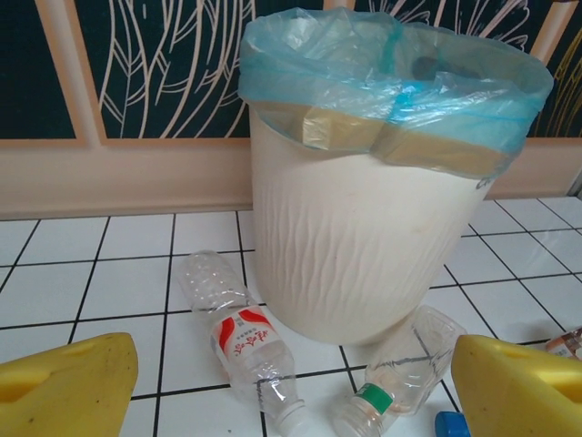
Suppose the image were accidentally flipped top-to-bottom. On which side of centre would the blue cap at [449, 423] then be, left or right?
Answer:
Right
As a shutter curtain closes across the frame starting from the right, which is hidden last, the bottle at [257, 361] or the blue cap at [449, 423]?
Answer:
The bottle
